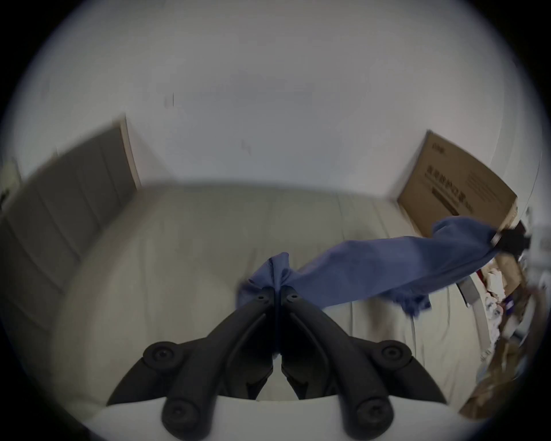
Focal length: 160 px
Is the spot at pixel (189,222) or the spot at pixel (206,173) the nearer one? the spot at pixel (189,222)
Is the spot at pixel (175,178) nearer the camera than the spot at pixel (251,110) is? no
Please estimate how far the spot at pixel (206,173) lies from the spot at pixel (189,222). (in centimetres) 32.0 centimeters
Quick one: depth of the spot at pixel (305,97), in centimetres? 49.9 centimeters
In terms of distance from the camera, by what margin does the spot at pixel (225,179) exceed the spot at pixel (272,118), in centimetres? 13.2 centimeters
How far is the spot at pixel (251,110) located from the spot at pixel (225,179), in centimetres? 31.5 centimeters
What distance is there between the spot at pixel (175,178) and the spot at pixel (272,118), in centimetres? 51.7 centimeters
